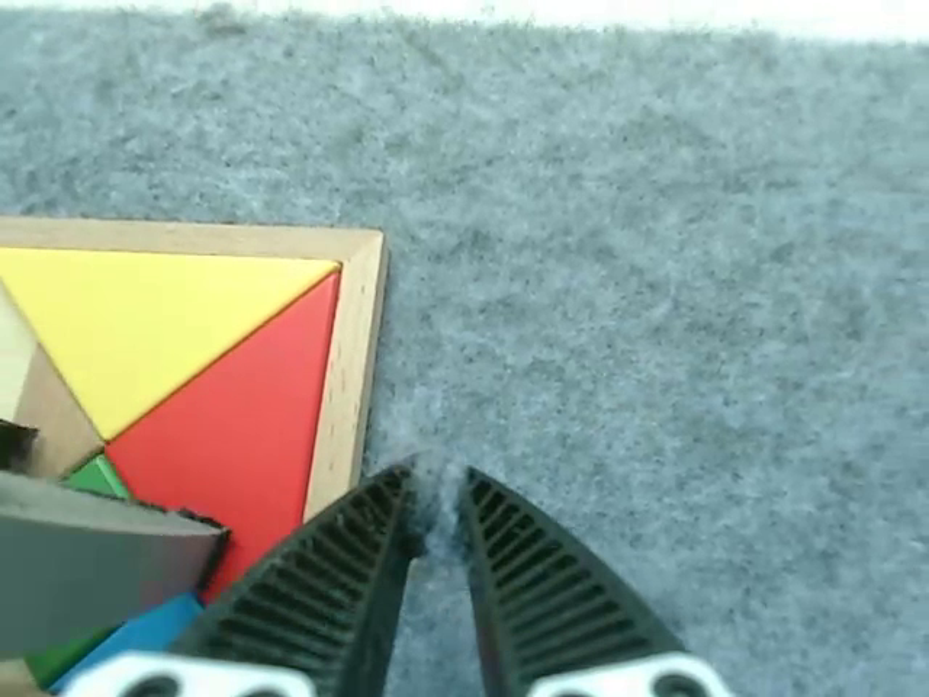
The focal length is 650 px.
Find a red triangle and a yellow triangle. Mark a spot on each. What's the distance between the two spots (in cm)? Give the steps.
Red triangle: at (221, 450), depth ≈ 15.1 cm
Yellow triangle: at (131, 323), depth ≈ 16.2 cm
Offset in the image plane ≈ 4.0 cm
Depth offset = 16.2 - 15.1 = 1.1 cm
Distance = sqrt(offset in the image plane^2 + depth offset^2) = sqrt(4.0^2 + 1.1^2) = 4.1 cm
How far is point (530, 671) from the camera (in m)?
0.080
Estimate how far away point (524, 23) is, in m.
0.200
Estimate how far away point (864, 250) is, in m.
0.171
